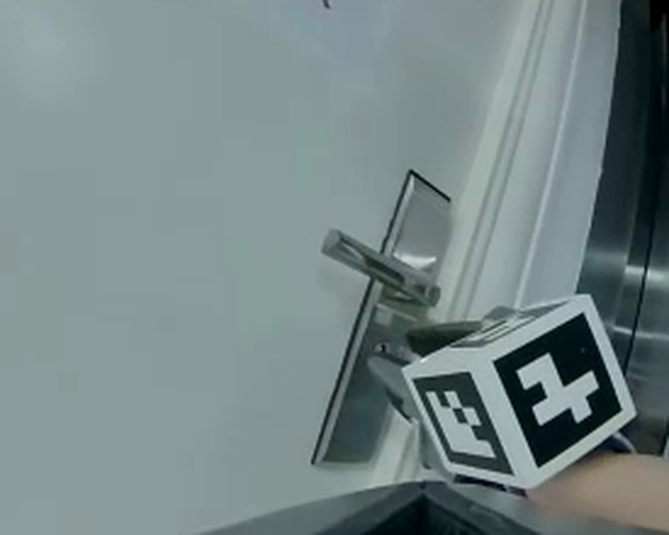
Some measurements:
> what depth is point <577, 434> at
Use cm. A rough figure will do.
12 cm
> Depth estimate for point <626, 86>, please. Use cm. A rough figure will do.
61 cm
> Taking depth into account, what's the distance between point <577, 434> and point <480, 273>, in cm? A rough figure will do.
31 cm
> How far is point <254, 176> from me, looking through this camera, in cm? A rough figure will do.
32 cm
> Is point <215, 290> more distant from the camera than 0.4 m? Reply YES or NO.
NO
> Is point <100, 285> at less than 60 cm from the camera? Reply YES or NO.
YES
